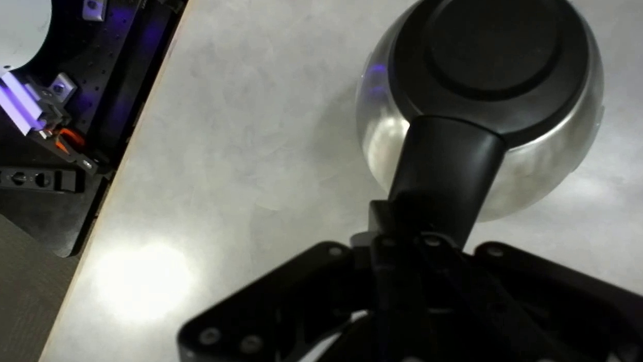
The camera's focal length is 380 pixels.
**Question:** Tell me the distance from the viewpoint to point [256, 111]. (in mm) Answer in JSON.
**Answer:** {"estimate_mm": 438}

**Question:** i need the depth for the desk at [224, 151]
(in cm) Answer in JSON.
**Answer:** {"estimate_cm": 44.7}

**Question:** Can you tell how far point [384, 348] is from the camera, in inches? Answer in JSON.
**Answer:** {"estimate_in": 2.9}

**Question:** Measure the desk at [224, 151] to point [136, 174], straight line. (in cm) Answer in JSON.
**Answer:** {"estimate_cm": 12.7}

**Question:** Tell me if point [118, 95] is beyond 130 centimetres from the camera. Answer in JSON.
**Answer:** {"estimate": false}

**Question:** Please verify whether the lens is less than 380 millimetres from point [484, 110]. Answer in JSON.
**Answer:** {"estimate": true}

